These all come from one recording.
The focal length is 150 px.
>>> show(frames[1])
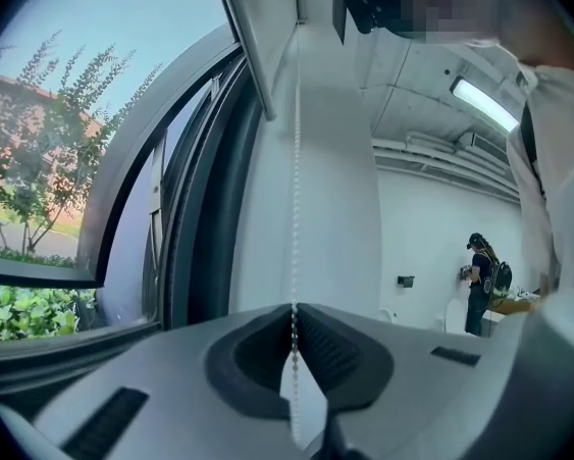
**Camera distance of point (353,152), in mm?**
244 mm.

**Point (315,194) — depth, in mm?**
239 mm.

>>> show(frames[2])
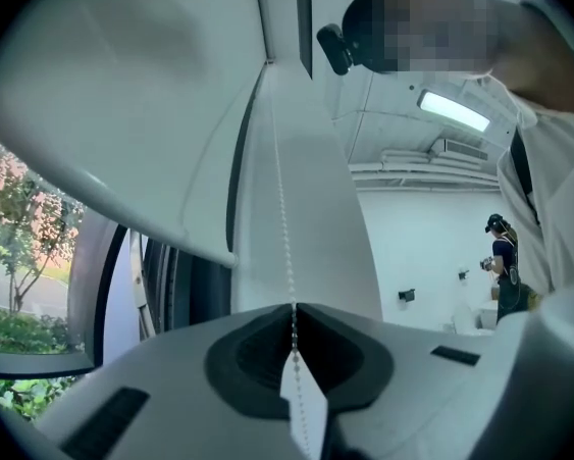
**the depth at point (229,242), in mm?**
244 mm.

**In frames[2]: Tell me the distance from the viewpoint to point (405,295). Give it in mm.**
1518 mm.

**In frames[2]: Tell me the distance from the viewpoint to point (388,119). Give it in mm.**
1356 mm.

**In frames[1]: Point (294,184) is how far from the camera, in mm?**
248 mm.

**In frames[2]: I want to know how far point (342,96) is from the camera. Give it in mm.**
1184 mm.

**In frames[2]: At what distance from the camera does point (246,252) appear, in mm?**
246 mm.

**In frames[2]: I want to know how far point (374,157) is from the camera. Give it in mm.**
1873 mm.

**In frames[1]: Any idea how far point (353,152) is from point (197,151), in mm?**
256 mm.

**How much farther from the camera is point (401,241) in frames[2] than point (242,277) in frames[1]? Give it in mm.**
1566 mm.

